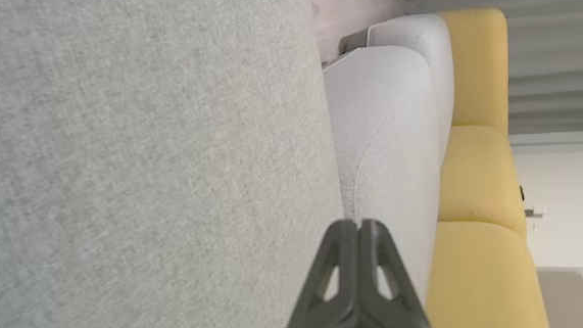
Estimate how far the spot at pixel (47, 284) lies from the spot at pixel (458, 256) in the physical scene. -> 1.475 metres
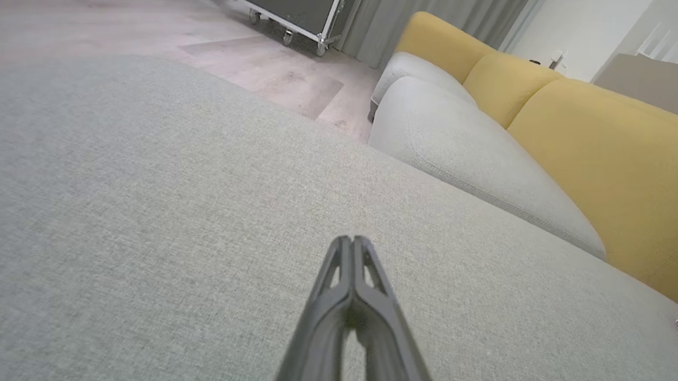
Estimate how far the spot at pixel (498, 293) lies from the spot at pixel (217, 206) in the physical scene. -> 0.234 metres
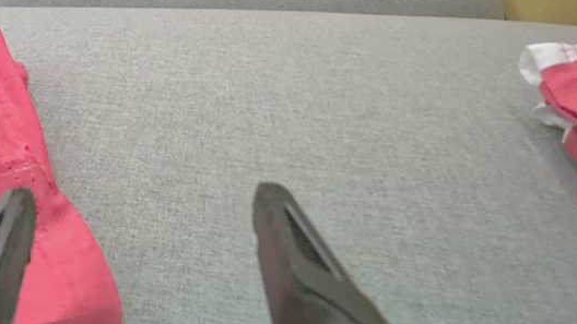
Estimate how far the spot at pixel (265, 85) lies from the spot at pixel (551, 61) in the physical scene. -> 0.119 metres
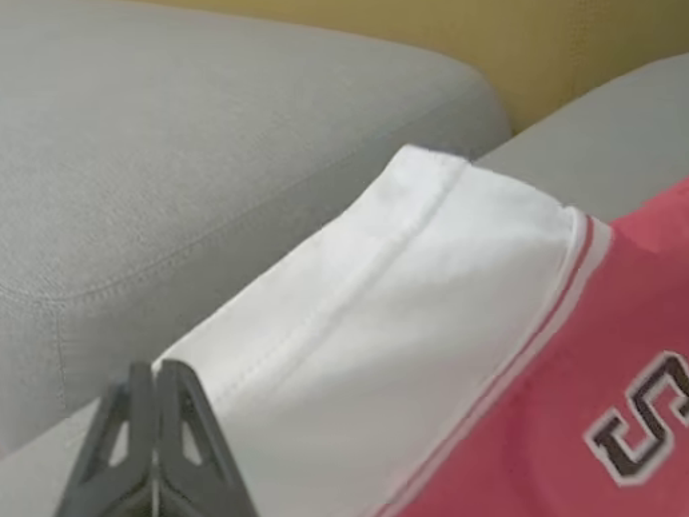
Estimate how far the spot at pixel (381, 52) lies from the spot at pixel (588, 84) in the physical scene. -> 0.208 metres
